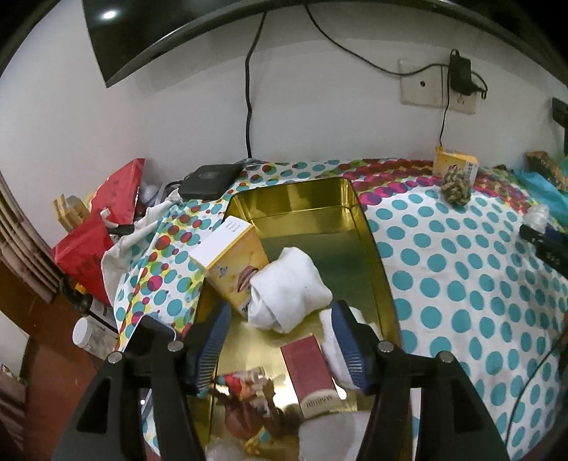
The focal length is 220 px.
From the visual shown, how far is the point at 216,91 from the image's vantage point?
1.080ft

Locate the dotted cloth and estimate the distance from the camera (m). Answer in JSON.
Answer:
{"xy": [461, 283], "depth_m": 0.177}

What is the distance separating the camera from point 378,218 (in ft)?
0.89

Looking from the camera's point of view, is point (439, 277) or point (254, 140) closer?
point (439, 277)

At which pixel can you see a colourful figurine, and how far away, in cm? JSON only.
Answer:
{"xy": [248, 394], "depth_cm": 12.2}

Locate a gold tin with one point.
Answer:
[364, 248]

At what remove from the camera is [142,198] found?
45.7cm

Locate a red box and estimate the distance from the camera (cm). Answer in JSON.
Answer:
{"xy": [310, 372], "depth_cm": 13.9}

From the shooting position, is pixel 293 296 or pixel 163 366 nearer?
pixel 163 366

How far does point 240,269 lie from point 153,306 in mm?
175

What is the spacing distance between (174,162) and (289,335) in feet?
1.57

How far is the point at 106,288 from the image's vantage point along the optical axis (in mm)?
308

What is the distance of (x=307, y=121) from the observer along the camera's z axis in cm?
35.8

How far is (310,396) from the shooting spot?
12.5 centimetres

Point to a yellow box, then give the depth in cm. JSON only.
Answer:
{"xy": [235, 262], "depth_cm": 16.6}

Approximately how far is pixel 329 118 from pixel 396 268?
0.955ft

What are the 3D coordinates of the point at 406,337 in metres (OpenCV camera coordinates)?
(0.118, 0.086, 0.165)

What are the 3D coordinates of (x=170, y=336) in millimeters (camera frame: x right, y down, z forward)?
(-122, 101, 204)

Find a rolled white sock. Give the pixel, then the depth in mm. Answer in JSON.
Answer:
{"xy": [291, 290], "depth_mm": 163}

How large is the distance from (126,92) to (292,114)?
15.86 inches

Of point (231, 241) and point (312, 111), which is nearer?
point (231, 241)

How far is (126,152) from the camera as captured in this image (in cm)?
44.6

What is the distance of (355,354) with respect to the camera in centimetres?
7.7
